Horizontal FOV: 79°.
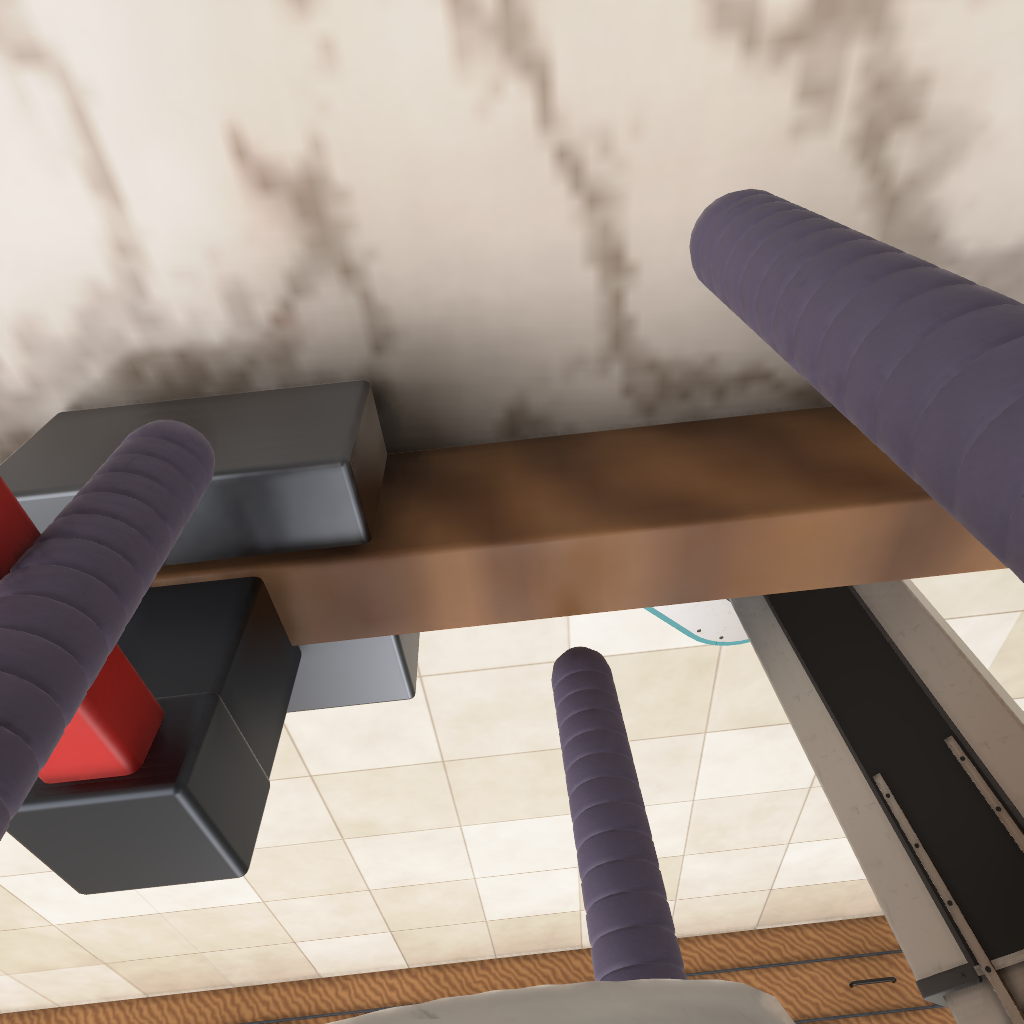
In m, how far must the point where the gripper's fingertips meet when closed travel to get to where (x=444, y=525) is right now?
0.026

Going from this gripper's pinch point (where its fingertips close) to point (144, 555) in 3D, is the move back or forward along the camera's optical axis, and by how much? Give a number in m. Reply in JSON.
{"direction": "back", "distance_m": 0.043}

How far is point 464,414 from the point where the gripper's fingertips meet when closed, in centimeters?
5.1

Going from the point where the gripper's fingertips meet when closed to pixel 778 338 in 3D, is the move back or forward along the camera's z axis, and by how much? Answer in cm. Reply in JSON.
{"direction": "back", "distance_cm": 6.3}

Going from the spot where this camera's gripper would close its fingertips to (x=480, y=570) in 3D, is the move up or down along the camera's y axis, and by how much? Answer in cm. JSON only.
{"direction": "down", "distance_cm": 2.3}

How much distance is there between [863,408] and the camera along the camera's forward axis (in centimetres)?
6.1

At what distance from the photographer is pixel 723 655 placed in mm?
1659

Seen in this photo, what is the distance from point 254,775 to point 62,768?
3.8cm

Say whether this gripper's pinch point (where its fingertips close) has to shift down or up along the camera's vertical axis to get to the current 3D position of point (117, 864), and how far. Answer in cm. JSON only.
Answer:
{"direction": "down", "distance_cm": 7.8}

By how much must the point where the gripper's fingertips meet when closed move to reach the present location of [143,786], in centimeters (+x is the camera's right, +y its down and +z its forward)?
(-6.1, 5.7, -3.1)

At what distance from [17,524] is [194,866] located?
7.8 cm

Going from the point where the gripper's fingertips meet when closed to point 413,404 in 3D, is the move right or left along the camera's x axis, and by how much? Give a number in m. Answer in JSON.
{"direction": "left", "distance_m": 0.025}

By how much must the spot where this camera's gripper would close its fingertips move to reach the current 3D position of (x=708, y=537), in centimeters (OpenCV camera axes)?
(5.3, 1.5, 1.5)

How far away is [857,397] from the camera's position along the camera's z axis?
2.44 inches

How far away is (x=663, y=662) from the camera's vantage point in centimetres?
165.9

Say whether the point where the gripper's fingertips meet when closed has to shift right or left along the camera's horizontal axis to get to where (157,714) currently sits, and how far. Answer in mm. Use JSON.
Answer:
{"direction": "left", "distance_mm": 64}

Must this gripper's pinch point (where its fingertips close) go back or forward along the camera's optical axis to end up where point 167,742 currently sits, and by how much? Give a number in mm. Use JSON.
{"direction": "back", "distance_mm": 25}

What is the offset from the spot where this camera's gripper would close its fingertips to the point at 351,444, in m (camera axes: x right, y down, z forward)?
(-0.035, -0.008, 0.007)

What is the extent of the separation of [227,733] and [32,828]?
0.034m

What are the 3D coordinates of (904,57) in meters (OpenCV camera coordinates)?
(0.089, -0.103, 0.140)
